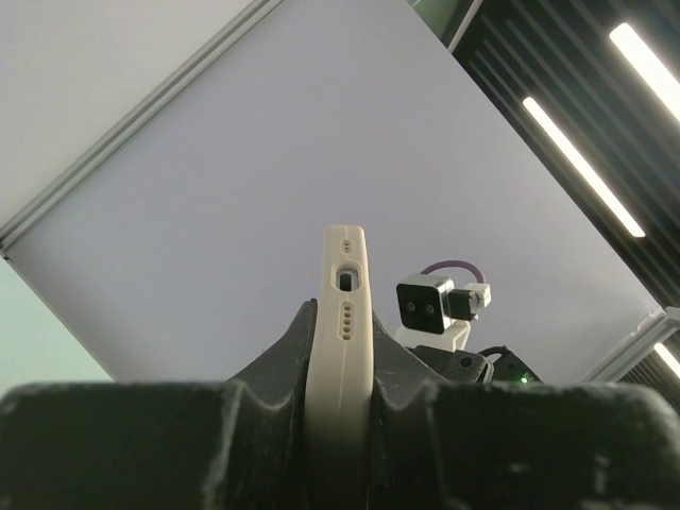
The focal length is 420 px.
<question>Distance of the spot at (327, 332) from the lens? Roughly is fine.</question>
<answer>10 cm</answer>
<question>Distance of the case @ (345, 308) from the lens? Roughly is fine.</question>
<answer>10 cm</answer>
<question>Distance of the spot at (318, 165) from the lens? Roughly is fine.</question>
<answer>88 cm</answer>
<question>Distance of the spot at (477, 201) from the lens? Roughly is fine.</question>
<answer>88 cm</answer>
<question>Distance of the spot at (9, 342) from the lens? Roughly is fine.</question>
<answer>65 cm</answer>
